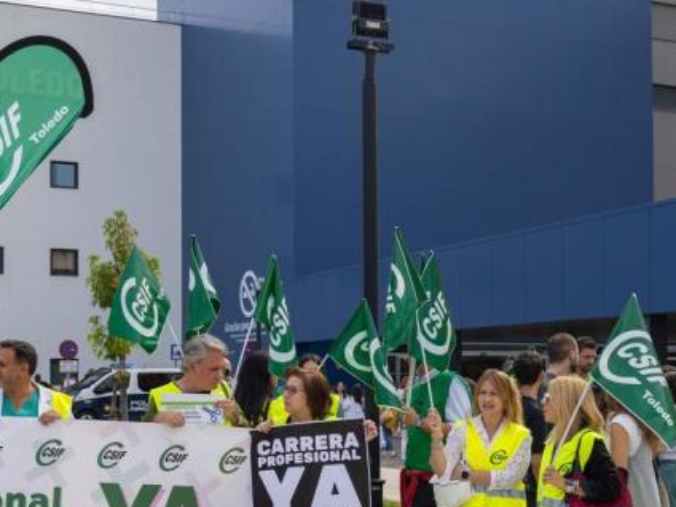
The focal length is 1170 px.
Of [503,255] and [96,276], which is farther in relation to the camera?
[96,276]

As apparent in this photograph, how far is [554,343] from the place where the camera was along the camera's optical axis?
26.3 ft

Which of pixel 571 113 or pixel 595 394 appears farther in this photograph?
pixel 571 113

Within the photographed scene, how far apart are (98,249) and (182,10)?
32.5 ft

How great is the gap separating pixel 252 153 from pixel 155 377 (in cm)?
1284

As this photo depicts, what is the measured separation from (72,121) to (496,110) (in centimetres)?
3501

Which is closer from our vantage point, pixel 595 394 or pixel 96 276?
pixel 595 394

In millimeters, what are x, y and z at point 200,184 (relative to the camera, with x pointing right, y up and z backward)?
(-4999, 2503, -42268)

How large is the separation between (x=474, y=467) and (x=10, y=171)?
311 centimetres

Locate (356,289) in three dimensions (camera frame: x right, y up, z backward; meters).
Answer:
(0.48, -0.97, -31.49)

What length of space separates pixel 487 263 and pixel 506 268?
843 mm

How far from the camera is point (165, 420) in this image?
6.64 m

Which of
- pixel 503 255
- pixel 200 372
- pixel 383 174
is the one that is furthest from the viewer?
pixel 383 174

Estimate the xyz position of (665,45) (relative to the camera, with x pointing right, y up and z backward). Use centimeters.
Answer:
(1149, 730, -4242)

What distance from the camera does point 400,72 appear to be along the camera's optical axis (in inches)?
1468

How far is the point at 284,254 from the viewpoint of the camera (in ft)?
118

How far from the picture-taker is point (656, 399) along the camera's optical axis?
22.5 feet

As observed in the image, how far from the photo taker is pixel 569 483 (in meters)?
6.25

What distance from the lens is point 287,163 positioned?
35.9 metres

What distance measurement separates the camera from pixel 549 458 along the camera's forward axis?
21.3 ft

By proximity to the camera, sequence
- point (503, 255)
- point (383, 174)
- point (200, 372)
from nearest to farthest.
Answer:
point (200, 372), point (503, 255), point (383, 174)

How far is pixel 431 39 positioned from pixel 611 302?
48.5ft

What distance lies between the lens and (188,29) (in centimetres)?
4361
